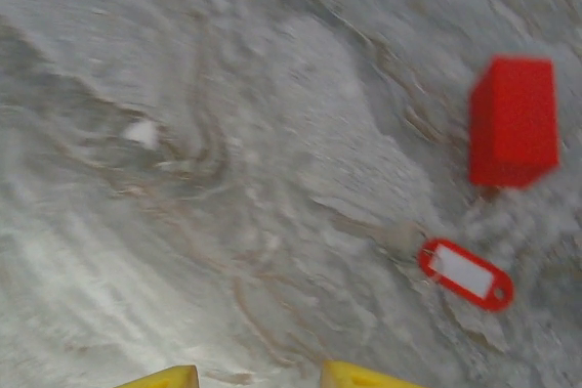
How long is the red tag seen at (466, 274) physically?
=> 5 cm.
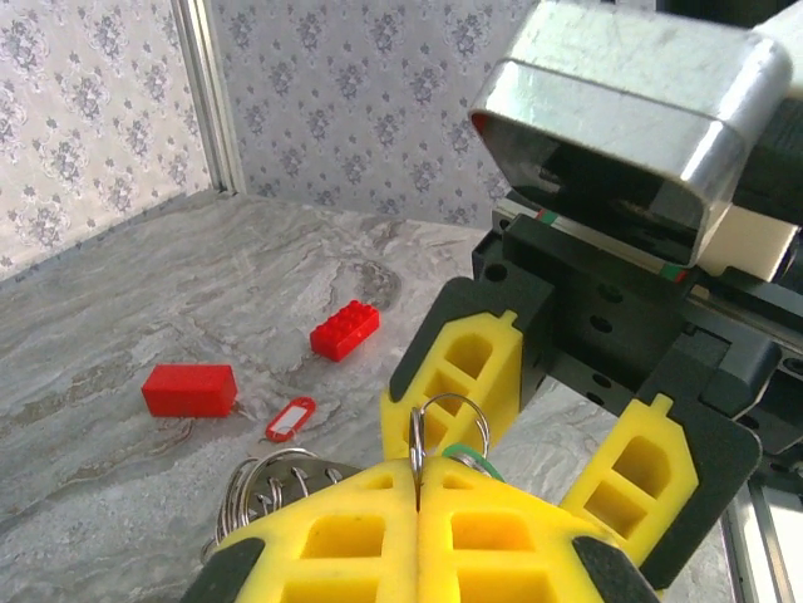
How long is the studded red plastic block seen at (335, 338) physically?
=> 7 cm.
